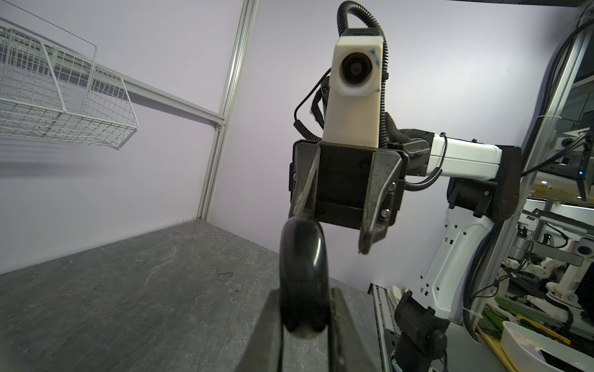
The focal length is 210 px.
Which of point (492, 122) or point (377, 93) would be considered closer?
point (377, 93)

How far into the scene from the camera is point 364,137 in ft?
0.59

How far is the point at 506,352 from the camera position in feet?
1.83

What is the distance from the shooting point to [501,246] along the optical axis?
0.62 meters

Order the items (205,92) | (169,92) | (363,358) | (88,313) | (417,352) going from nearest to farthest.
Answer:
(363,358), (88,313), (417,352), (169,92), (205,92)

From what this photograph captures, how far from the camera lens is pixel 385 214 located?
0.16 meters

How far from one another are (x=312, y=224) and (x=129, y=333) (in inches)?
17.41

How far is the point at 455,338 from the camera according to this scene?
58.6 cm

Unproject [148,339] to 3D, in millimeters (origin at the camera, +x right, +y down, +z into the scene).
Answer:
(-252, 240, 344)

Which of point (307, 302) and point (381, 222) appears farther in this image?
point (381, 222)

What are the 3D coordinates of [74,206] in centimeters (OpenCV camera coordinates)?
(-52.0, 5.0, 47.9)

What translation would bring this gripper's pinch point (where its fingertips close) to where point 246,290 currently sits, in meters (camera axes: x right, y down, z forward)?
(-0.136, 0.201, 0.433)

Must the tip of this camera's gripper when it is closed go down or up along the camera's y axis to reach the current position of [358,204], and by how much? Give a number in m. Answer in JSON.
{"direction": "up", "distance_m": 0.033}

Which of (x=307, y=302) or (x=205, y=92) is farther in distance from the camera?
(x=205, y=92)

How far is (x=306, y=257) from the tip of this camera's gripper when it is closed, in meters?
0.03

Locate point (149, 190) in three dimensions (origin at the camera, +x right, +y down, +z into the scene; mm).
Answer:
(-468, 22, 647)

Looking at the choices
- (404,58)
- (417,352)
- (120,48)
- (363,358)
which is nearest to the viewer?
(363,358)

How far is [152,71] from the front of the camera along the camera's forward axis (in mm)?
546

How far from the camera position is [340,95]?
0.17 metres

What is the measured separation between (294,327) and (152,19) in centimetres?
70.8

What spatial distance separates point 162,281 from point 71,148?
0.33m

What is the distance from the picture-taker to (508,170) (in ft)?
1.17

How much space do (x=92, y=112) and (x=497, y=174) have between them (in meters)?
0.81

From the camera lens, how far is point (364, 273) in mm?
765

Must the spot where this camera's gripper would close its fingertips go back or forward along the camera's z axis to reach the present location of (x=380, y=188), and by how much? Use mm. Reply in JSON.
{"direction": "forward", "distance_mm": 36}

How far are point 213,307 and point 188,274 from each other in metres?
0.12

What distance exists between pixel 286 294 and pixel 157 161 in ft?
2.39
